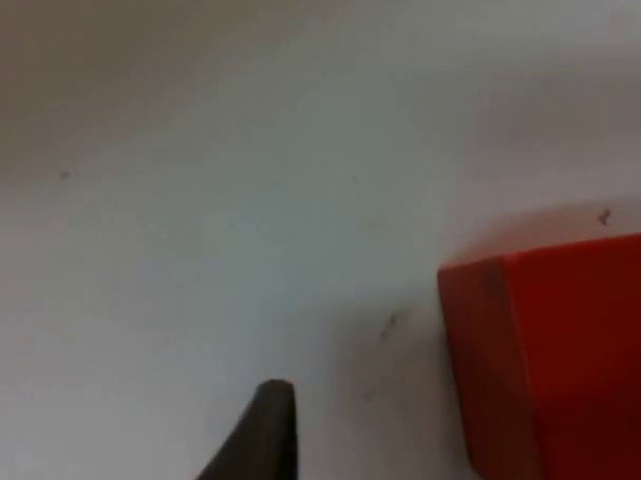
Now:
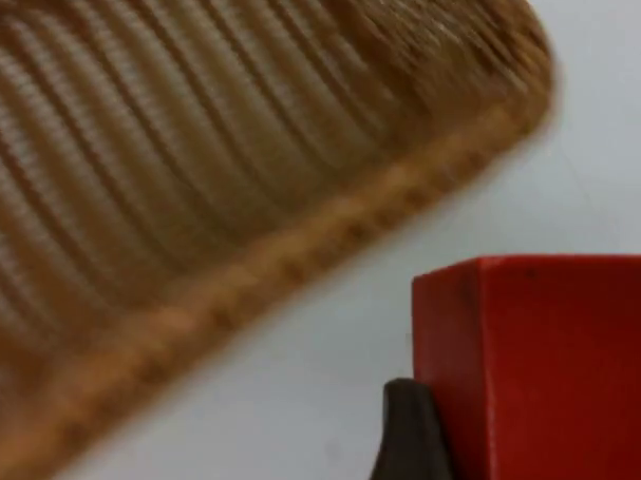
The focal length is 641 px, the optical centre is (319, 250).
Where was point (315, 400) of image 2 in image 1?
[353, 243]
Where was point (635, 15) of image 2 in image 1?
out of view
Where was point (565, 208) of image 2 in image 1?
out of view
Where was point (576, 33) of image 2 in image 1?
out of view
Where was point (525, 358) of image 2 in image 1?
moved
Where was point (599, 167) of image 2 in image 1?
out of view
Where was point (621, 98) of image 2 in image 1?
out of view
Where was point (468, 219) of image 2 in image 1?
out of view
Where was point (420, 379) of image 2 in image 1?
on the gripper
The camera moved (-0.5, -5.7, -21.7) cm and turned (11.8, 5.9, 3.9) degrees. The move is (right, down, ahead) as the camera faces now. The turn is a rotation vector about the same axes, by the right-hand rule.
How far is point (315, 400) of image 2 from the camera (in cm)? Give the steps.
In image 1: (353, 243)
Lens distortion: small
With the camera's turn undone = (353, 243) rotated by (-11.8, -5.9, -3.9) degrees = (291, 377)
Parallax in x = 291 - 315 = -24 px
Pixels from centre = 291 - 319 = -28 px
Depth = (focal length * move right - pixels from centre * move ahead) / parallax = (641 * (-0.5) - (-28) * (-21.7)) / (-24) = (-320.5 - 607.6) / (-24) = -928.1 / (-24) = 38.7 cm
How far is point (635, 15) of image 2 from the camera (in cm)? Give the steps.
In image 1: out of view, so can't triangulate
Estimated depth ~ 50.3 cm
